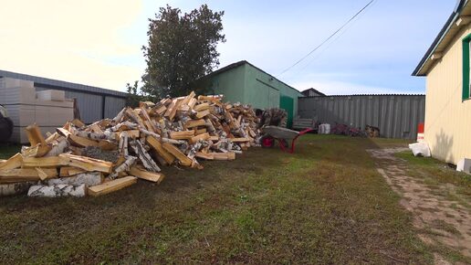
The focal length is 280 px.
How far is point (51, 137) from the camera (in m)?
5.551
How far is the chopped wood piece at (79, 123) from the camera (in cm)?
640.6
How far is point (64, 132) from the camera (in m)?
5.459
